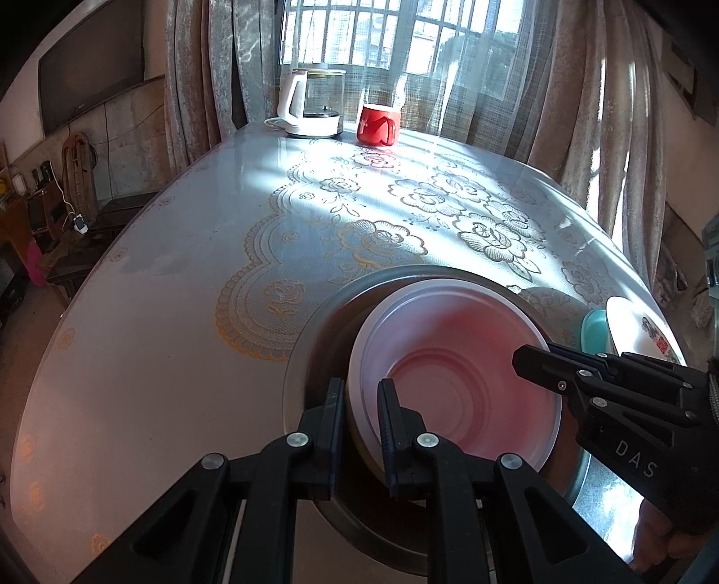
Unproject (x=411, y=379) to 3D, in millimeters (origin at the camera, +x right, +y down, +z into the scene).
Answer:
(33, 40, 164)

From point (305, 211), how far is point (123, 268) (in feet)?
0.74

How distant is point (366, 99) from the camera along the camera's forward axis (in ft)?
2.68

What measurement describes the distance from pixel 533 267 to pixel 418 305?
0.815 feet

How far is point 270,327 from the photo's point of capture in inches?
7.81

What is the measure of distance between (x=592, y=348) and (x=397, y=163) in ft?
1.42

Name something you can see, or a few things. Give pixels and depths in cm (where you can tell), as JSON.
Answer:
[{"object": "white-and-glass kettle", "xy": [312, 105]}, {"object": "pink plastic bowl", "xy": [459, 373], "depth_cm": 16.6}, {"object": "red mug", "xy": [379, 126], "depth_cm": 46.2}, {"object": "large metal basin", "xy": [314, 341], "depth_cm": 13.3}, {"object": "lace-patterned table", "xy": [179, 278]}]

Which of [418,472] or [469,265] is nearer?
[418,472]

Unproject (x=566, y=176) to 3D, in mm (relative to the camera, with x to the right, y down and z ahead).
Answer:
(821, -537, 749)

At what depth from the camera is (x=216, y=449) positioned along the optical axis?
13.7 centimetres

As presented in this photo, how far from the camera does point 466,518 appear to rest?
4.6 centimetres

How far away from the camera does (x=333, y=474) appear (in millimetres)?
69

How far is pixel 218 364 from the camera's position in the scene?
174 millimetres

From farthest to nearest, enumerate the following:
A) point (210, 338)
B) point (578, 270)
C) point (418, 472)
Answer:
1. point (578, 270)
2. point (210, 338)
3. point (418, 472)

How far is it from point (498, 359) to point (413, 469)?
0.368 feet

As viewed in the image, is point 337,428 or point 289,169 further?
point 289,169

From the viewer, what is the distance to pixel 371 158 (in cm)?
45.3

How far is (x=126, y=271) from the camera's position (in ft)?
0.71
